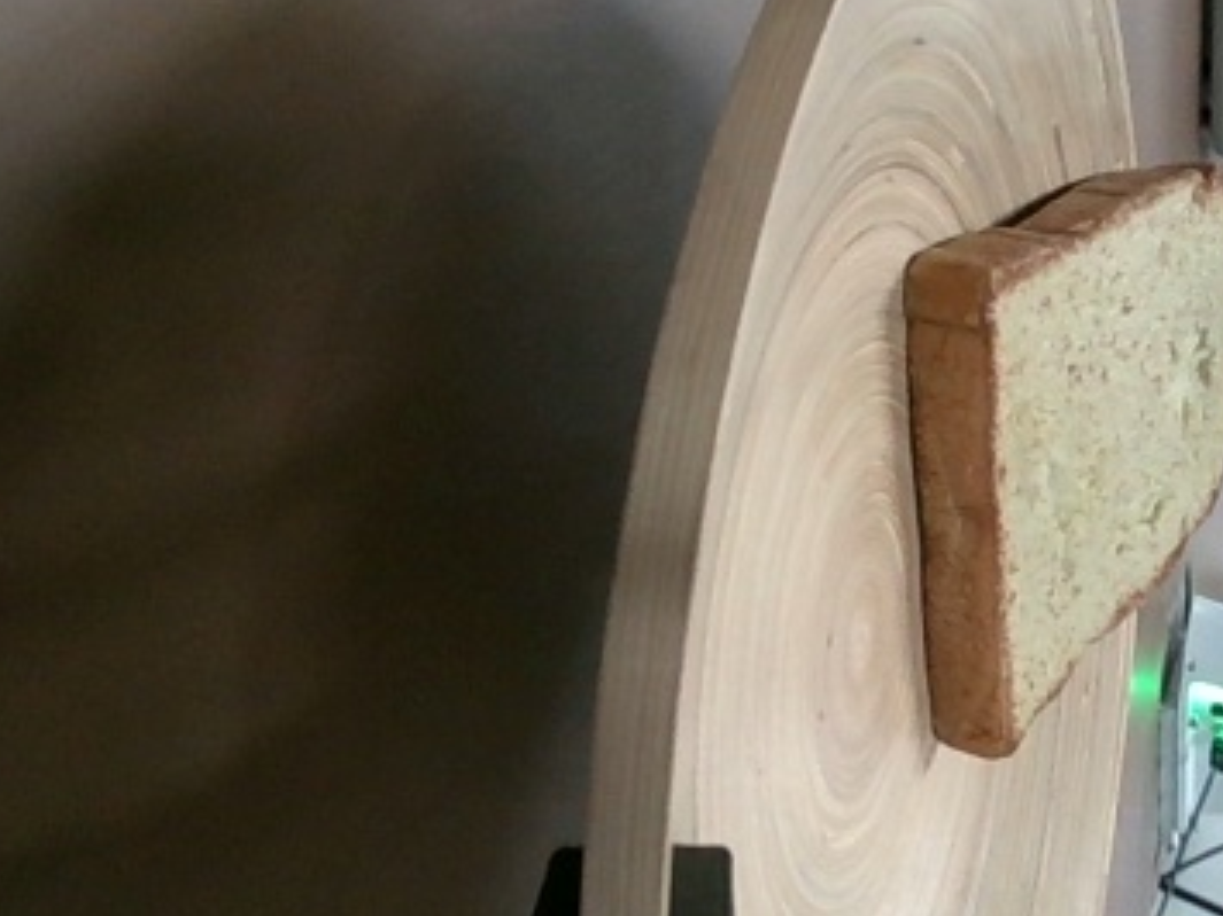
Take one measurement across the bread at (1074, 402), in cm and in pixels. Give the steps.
Real size ≈ 10.9 cm
Opposite edges: (1074, 184), (1074, 662)
Size in pixels = 662 − 184 = 478 px
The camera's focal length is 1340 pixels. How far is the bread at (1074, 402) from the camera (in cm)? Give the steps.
Distance = focal length × real size ÷ size in pixels = 1340 × 10.9 ÷ 478 = 30.6 cm
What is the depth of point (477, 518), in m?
0.228
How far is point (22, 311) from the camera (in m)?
0.149
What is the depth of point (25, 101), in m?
0.148
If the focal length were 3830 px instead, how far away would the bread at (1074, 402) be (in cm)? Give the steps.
Distance = focal length × real size ÷ size in pixels = 3830 × 10.9 ÷ 478 = 87.3 cm
